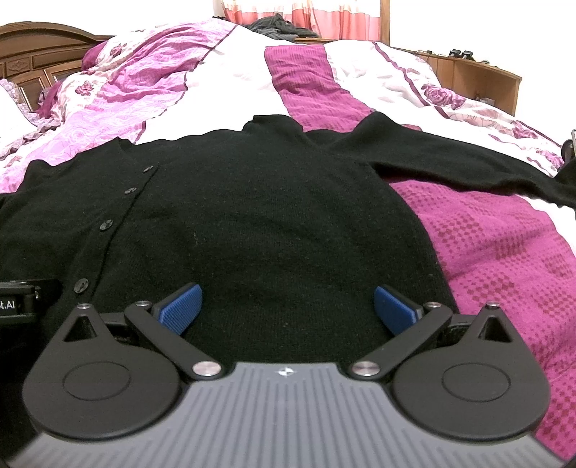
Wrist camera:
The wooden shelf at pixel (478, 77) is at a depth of 1618 millimeters.
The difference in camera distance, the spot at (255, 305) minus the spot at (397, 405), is 91 millimeters.
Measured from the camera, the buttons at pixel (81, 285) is 132 millimeters away.
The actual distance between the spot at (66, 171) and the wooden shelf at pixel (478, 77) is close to 2673 millimeters.
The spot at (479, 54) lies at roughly 1627 millimeters from the camera.
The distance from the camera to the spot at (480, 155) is 288 millimeters.
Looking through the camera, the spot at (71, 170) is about 300 millimeters away.
